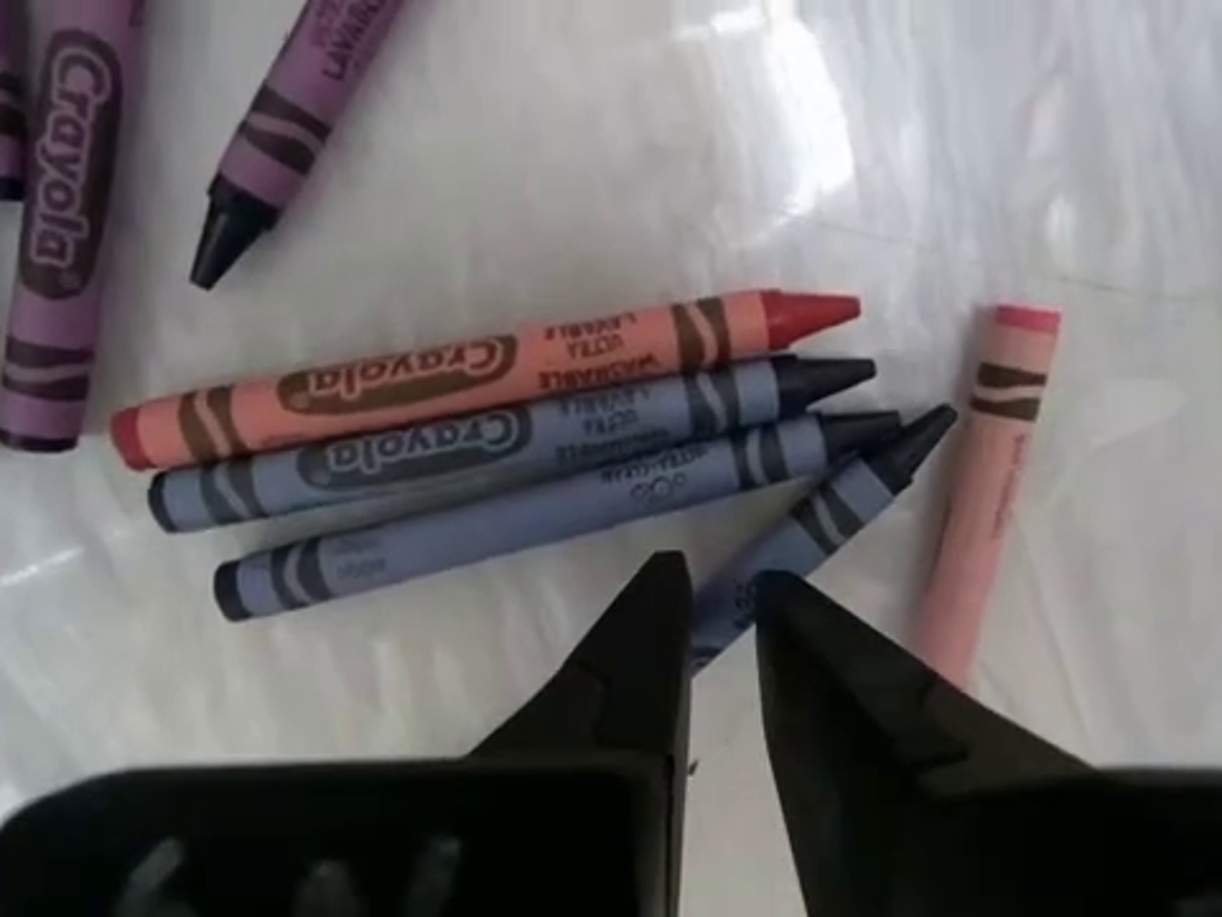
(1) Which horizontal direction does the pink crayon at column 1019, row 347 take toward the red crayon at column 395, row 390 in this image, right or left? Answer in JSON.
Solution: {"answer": "left"}
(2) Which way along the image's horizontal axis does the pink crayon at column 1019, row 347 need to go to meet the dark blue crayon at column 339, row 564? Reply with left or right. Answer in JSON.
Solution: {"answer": "left"}
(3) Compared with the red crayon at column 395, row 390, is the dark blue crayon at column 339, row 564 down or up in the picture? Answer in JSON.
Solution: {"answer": "down"}
